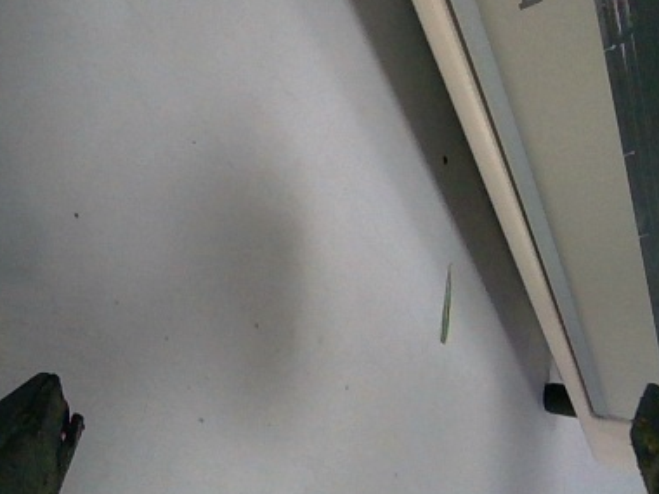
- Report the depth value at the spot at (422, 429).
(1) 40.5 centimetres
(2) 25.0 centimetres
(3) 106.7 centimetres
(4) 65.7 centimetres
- 2
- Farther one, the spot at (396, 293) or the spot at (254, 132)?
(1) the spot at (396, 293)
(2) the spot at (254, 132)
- 1
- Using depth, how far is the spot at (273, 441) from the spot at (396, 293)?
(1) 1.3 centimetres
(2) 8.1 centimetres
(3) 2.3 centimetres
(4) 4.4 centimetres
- 2
